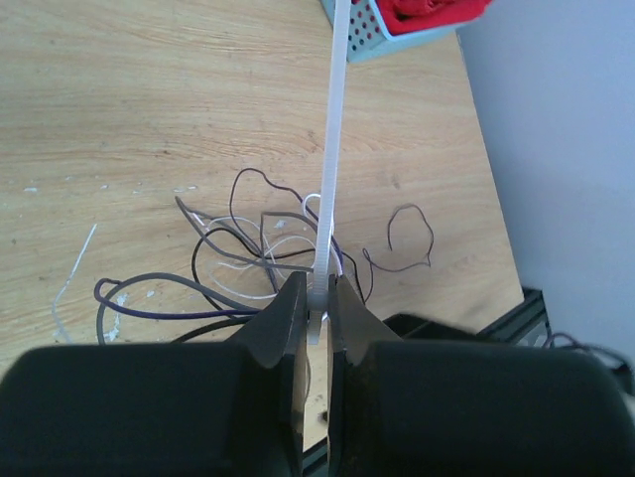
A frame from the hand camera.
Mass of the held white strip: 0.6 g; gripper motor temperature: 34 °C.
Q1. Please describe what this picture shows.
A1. A dark two-fingered gripper holds a long, thin white strip above a wooden surface with tangled dark and light cords, while a pale blue-grey basket containing something red is partly visible at the top.

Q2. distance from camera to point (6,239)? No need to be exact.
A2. I'd estimate 29 cm.

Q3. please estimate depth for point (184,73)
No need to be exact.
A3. Point (184,73) sits about 40 cm away.

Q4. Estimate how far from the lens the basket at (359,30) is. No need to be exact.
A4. Approximately 52 cm.

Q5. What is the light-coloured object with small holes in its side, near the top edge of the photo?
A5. It appears to be a plastic basket.

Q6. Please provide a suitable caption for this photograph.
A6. A gripper grasps a slender white strip over a tangle of cords on a wooden surface.

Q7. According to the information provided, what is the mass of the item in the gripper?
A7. The stated mass is 0.6 g.

